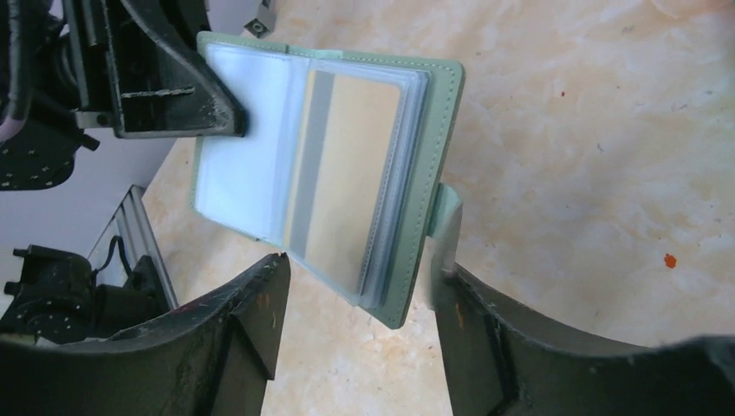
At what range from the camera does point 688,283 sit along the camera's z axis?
0.179 meters

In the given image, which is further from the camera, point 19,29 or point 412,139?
point 19,29

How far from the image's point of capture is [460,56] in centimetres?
31.2

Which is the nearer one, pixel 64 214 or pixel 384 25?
pixel 384 25

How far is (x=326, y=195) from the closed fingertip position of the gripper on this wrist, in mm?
34

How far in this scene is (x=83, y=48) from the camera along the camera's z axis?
205 millimetres

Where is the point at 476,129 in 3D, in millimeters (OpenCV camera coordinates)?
(81, -61, 280)

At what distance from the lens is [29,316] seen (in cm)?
35.9

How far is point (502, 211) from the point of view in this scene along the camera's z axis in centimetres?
24.7

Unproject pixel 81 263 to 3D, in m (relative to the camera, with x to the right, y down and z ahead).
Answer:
(-0.318, 0.058, 0.410)

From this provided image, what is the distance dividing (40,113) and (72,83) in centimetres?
3.6

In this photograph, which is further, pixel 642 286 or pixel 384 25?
pixel 384 25

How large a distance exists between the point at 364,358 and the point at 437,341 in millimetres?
61

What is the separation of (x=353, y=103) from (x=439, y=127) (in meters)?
0.039

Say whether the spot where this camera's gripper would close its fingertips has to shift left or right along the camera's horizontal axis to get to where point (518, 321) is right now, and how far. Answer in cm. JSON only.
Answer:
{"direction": "right", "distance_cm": 3.7}

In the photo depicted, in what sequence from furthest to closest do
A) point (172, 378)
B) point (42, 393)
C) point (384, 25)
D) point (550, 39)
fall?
point (384, 25)
point (550, 39)
point (172, 378)
point (42, 393)

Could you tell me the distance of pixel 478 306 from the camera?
92 millimetres

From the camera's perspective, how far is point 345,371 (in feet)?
0.922

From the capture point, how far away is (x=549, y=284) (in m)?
0.216

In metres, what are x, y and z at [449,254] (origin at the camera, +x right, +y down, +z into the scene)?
(0.029, 0.016, 0.134)

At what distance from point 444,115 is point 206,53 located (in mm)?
143

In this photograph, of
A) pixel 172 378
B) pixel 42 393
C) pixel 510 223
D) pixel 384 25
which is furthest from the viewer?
pixel 384 25

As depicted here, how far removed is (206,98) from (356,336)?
19.5cm

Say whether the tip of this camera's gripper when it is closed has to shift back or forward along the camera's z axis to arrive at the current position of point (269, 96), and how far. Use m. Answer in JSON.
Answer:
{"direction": "forward", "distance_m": 0.031}

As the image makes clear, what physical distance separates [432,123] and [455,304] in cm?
6.0

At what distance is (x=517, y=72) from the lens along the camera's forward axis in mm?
274

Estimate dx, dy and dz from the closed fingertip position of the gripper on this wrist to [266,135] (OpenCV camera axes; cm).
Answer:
(-4.6, -5.8, 3.6)
